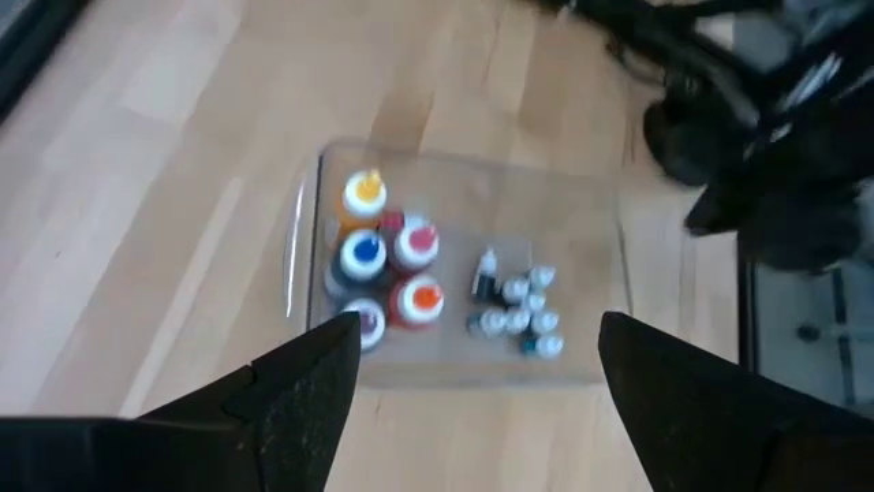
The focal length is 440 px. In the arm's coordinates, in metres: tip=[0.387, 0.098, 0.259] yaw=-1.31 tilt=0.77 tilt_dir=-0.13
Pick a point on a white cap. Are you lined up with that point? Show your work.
White cap: at (359, 271)
Where the gripper would land, going straight down: (336, 385)
Gap right in the image ≈ -0.002 m
Gap up in the image ≈ 0.065 m
Image right, in the arm's axes = (cos(yaw), sin(yaw)) = (cos(-1.31), sin(-1.31)) = (0.258, -0.966)
Image up, in the arm's axes = (-sin(yaw), cos(yaw)) = (0.966, 0.258)
Move = gap right * image right + gap up * image up = -0.002 * (0.258, -0.966) + 0.065 * (0.966, 0.258) = (0.062, 0.019) m
New position = tip + move = (0.387, 0.098) + (0.062, 0.019) = (0.449, 0.117) m
Length of the move = sqrt(0.062^2 + 0.019^2) = 0.065 m
Lined up (within 0.02 m)? 0.065 >= 0.02, so no
